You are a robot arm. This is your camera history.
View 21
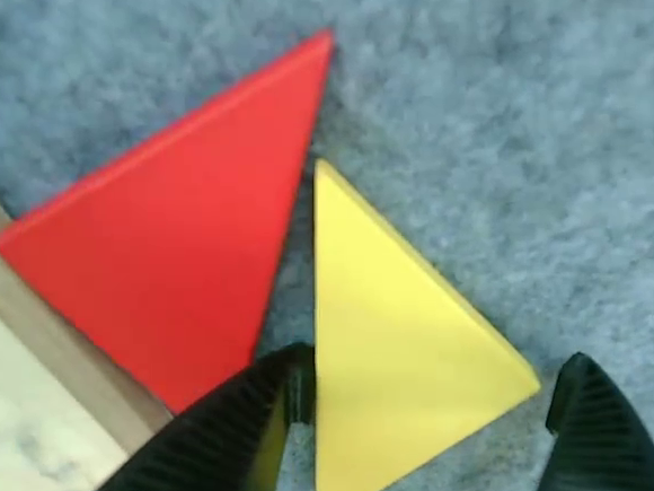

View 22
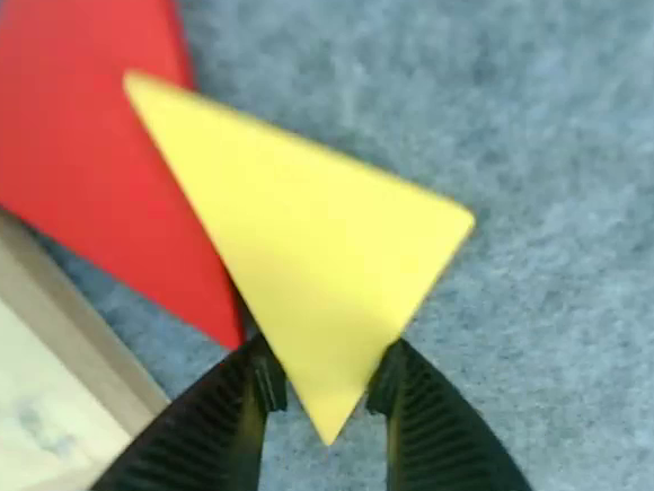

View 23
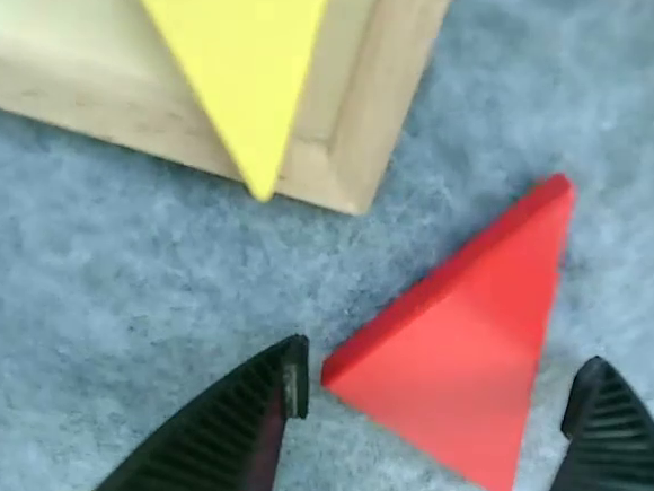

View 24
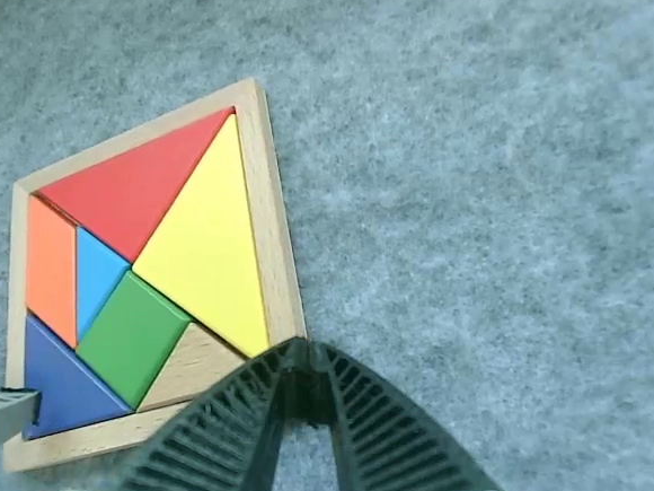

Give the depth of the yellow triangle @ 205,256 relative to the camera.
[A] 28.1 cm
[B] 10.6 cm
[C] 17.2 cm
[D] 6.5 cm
C
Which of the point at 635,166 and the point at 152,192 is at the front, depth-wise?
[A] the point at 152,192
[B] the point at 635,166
B
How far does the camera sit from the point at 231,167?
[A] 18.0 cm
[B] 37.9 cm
A
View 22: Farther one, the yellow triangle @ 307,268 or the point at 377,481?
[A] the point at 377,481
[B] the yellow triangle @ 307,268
A
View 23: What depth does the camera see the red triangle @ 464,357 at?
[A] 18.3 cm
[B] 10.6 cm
B
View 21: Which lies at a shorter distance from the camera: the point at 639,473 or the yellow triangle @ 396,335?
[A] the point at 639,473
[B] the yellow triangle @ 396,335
A
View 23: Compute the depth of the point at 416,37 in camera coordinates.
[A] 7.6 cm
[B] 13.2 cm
A
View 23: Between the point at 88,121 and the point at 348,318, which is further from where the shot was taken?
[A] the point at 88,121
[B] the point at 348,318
B
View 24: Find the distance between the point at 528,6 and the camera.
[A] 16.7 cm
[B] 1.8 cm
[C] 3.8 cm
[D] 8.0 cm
A
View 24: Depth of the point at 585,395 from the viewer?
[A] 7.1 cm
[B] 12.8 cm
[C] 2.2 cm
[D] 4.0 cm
B
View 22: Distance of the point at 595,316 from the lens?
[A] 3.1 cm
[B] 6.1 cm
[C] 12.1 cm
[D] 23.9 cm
C
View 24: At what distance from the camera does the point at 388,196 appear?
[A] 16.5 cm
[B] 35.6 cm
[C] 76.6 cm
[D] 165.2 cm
A
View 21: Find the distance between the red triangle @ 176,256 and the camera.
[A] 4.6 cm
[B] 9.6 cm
B
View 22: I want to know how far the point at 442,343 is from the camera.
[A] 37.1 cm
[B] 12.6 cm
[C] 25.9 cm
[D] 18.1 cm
B
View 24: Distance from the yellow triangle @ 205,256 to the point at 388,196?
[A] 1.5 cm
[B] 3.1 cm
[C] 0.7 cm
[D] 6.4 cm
D
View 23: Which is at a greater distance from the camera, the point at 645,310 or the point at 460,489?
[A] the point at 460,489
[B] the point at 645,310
A
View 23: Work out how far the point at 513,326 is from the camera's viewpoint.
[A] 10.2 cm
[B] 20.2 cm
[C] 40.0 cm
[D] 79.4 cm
A
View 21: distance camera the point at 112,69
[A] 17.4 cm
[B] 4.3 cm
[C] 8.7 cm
C
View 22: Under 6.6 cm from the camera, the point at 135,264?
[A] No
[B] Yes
A
